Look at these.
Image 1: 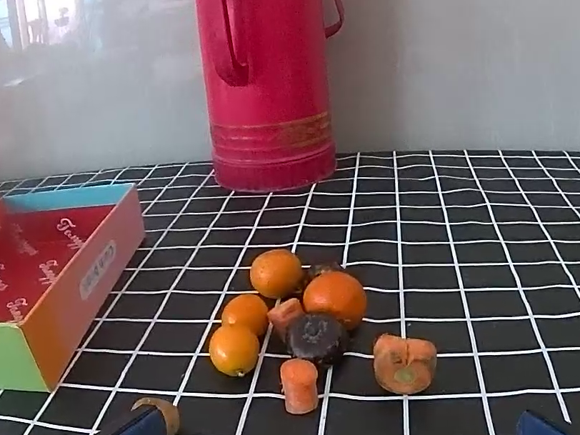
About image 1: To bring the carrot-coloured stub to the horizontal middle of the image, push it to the left.
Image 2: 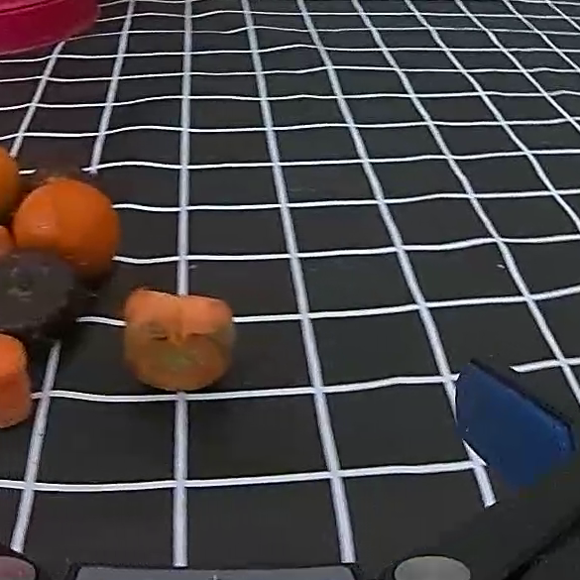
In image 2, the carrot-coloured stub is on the left.
